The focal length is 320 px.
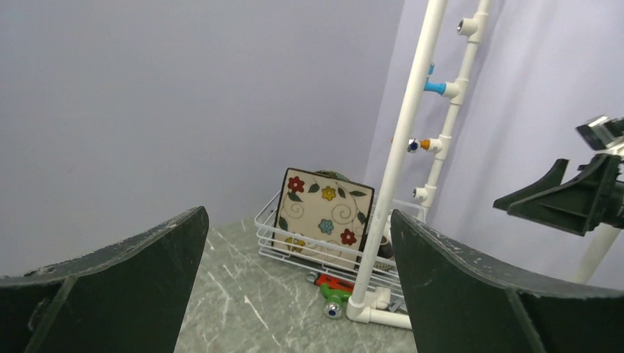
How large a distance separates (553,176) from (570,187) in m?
0.098

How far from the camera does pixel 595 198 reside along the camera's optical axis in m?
0.368

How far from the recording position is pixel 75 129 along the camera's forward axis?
24.00 inches

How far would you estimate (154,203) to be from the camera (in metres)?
0.766

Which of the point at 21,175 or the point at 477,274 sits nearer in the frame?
the point at 477,274

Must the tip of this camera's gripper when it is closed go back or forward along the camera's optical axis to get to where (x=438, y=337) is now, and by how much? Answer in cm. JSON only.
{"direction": "back", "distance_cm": 5.6}

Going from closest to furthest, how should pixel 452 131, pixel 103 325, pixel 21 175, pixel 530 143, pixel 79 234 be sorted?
pixel 103 325, pixel 21 175, pixel 79 234, pixel 530 143, pixel 452 131

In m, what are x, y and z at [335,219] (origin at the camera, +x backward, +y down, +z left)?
(-0.748, 0.096, -0.056)

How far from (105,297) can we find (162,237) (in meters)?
0.031

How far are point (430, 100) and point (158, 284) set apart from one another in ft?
3.205

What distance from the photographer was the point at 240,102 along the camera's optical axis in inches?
31.17

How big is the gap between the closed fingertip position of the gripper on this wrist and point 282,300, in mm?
587

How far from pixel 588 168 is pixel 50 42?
0.827 meters

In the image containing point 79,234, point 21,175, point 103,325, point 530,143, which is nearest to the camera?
point 103,325

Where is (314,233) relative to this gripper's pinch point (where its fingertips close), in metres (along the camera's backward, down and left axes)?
(-0.615, 0.114, -0.014)

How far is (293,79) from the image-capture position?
0.854m

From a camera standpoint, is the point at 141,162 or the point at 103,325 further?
the point at 141,162

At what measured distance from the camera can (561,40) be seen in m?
0.684

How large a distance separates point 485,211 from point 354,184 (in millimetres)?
409

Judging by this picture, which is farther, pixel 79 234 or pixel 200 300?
pixel 79 234

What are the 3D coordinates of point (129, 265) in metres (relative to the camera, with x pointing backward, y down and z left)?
(-0.086, 0.024, 0.050)

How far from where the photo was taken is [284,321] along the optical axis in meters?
0.634

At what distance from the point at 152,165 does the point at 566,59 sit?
948mm

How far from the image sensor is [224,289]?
68.6cm

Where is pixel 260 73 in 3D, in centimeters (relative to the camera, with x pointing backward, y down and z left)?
(-79.0, -26.3, 12.7)

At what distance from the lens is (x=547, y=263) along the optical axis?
76.3 cm

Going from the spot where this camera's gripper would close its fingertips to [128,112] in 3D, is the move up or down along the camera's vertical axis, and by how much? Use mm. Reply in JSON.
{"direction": "up", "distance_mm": 153}
